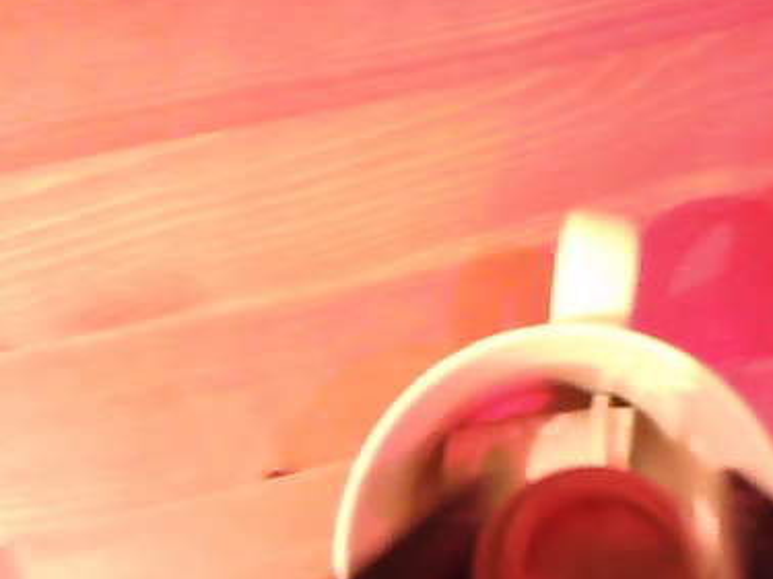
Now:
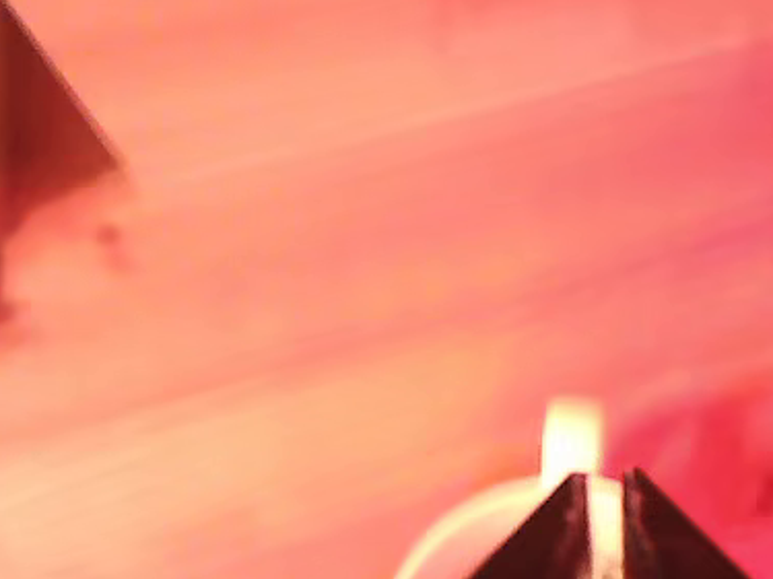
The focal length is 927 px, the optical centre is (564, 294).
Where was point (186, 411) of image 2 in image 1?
[115, 168]
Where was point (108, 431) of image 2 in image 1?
[19, 187]
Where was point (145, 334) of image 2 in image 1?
[58, 66]
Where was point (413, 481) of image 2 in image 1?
[395, 275]
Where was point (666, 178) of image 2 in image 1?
out of view
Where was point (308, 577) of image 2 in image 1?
[269, 379]
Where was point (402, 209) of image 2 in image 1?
out of view
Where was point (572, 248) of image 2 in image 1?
out of view
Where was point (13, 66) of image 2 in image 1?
out of view
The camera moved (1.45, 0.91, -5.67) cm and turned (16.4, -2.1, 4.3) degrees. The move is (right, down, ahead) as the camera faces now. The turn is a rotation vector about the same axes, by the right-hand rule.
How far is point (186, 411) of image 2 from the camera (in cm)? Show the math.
Same point in image 1: (115, 168)
Lens distortion: small
Corrected for the turn = (115, 168) rotated by (-16.4, 2.1, -4.3) degrees = (155, 468)
Disparity in y = 468 - 411 = 57 px
Pixels from centre = 468 - 294 = 174 px
Depth = (focal length * move down - pixels from centre * move ahead) / disparity = (927 * 0.91 - 174 * (-5.67)) / 57 = (843.57 - (-986.58)) / 57 = 1830.15 / 57 = 32.1 cm
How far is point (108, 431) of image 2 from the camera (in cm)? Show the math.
Same point in image 1: (19, 187)
Lens distortion: small
Corrected for the turn = (19, 187) rotated by (-16.4, 2.1, -4.3) degrees = (60, 494)
Disparity in y = 494 - 431 = 63 px
Pixels from centre = 494 - 294 = 200 px
Depth = (focal length * move down - pixels from centre * move ahead) / disparity = (927 * 0.91 - 200 * (-5.67)) / 63 = (843.57 - (-1134)) / 63 = 1977.57 / 63 = 31.4 cm
